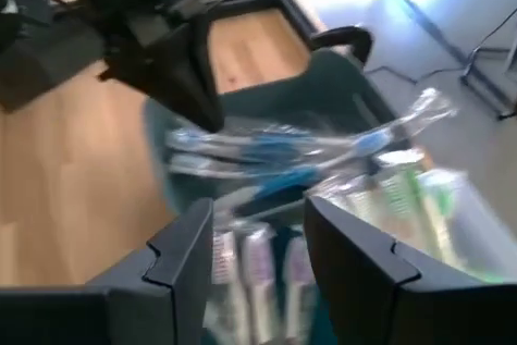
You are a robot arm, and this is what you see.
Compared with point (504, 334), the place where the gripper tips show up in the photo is higher.
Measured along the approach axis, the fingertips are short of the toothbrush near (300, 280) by 94 millimeters.
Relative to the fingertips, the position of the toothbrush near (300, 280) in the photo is lower.
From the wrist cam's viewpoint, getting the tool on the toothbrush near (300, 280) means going down.
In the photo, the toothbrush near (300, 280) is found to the right of the gripper.
